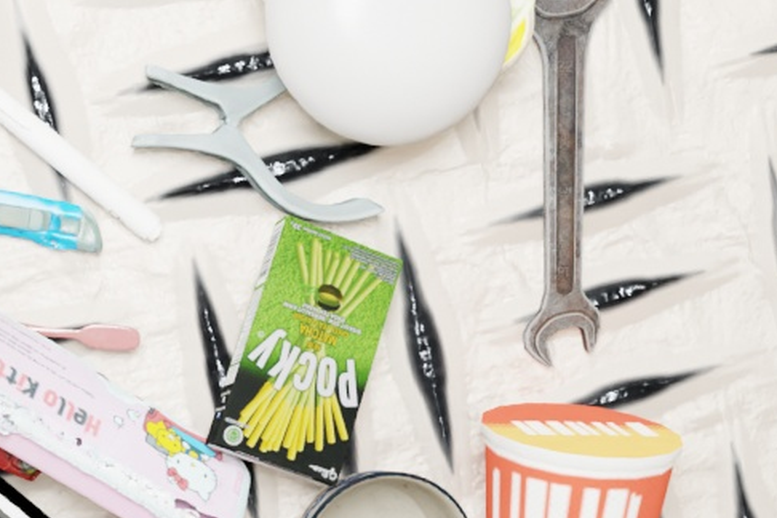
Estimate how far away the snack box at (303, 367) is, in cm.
90.1
